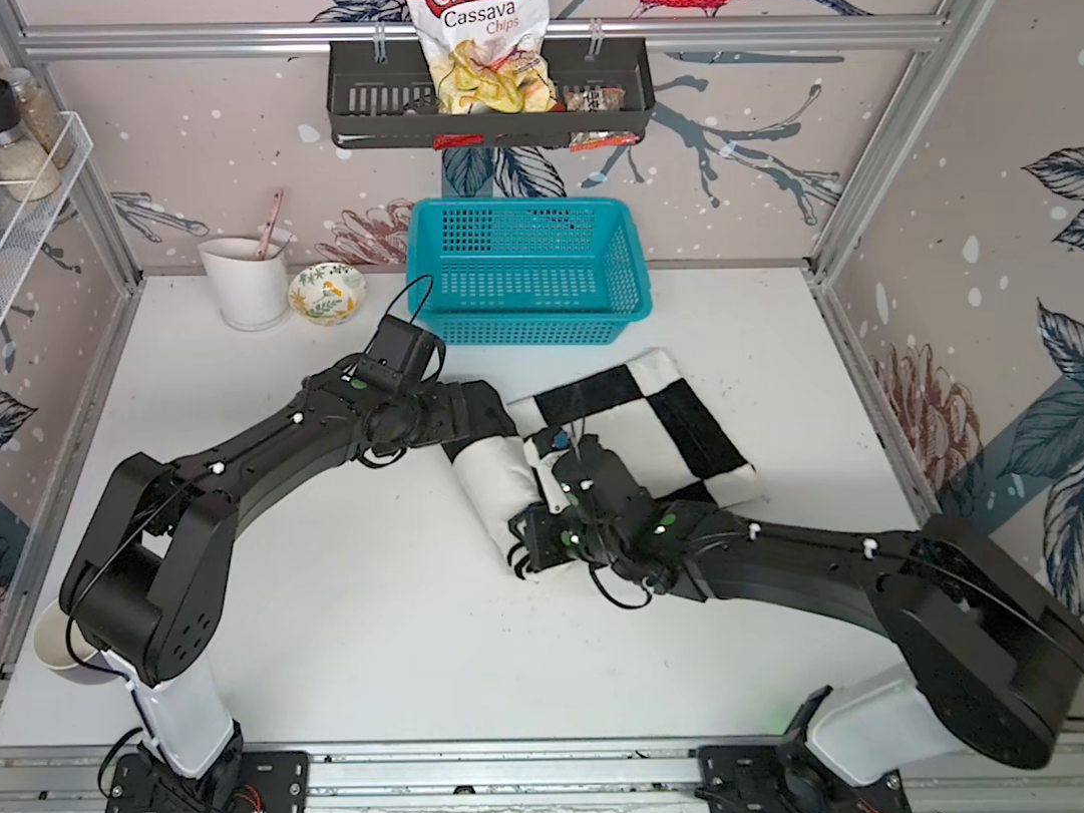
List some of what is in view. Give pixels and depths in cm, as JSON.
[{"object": "small floral ceramic bowl", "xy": [328, 295], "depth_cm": 119.0}, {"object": "white mug with straw", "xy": [247, 273], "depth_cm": 106.2}, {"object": "teal plastic basket", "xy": [512, 272], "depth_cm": 123.2}]
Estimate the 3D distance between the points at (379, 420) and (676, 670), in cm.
47.3
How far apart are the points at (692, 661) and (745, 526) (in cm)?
31.6
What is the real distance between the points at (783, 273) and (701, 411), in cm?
36.9
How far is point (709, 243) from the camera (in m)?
1.254
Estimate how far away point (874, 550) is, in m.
0.503
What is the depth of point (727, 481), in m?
0.952
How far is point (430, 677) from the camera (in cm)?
82.7
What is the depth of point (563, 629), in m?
0.857
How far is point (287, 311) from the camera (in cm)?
114.1
